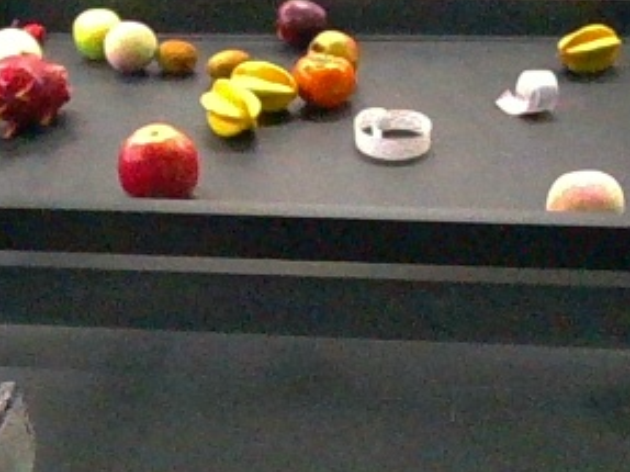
Question: Estimate the real-world distance between pixel 176,51 and pixel 484,181. [mm] A rough figure will do. Use a full sentence.
Answer: A straight line from pixel 176,51 to pixel 484,181 would be 542 millimetres long.

Question: Please verify whether the lens is less than 700 millimetres from pixel 220,115.
Answer: no

Question: How far off is pixel 176,51 from whoever took this picture? [mm] A rough figure will do. Tell me briefly.
Answer: Pixel 176,51 appears at a camera distance of 1325 millimetres.

Question: Compared to pixel 609,387, how much farther from the lens is pixel 484,181? [mm] A rough figure will do. Use a full sentence.
Answer: Along the optical axis, pixel 484,181 lies beyond pixel 609,387 by 306 millimetres.

Question: Depth to pixel 602,3, please. [mm] A rough figure will do. Tell me briefly.
Answer: The depth of pixel 602,3 is 1425 millimetres.

Question: Please tell me the depth of pixel 556,163 as seen from the camera. [mm] A rough figure will do. Tell me briefly.
Answer: The depth of pixel 556,163 is 1079 millimetres.

Question: Straight-line distance, pixel 609,387 to pixel 220,115? [mm] A rough figure will do. Tell me briefly.
Answer: The 3D distance between pixel 609,387 and pixel 220,115 comes to 614 millimetres.

